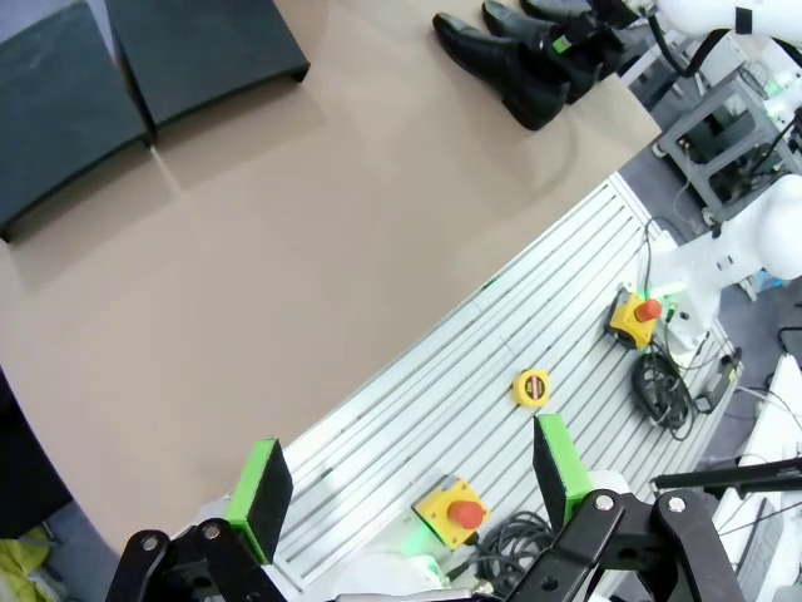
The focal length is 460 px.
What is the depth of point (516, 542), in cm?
62.7
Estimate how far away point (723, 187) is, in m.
2.219
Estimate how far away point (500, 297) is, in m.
0.750
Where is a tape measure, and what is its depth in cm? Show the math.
Pixel: (531, 386)
Endpoints: (530, 370), (530, 406)
Span in pixels = 406 - 370 = 36 px
Physical span ≈ 5.8 cm
Distance from the camera = focal length · physical span / span in pixels = 460 · 5.8 / 36 = 74.1 cm
